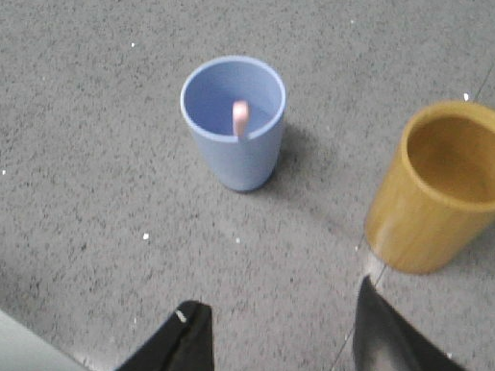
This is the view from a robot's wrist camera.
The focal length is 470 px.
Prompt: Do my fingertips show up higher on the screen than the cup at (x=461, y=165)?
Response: No.

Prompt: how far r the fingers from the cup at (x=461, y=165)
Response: The fingertips are 0.285 m from the cup at (x=461, y=165).

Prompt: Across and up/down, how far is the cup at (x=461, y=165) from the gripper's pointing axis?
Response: The sideways and vertical offset from the gripper's axis to the cup at (x=461, y=165) is 0.138 m right and 0.029 m down.

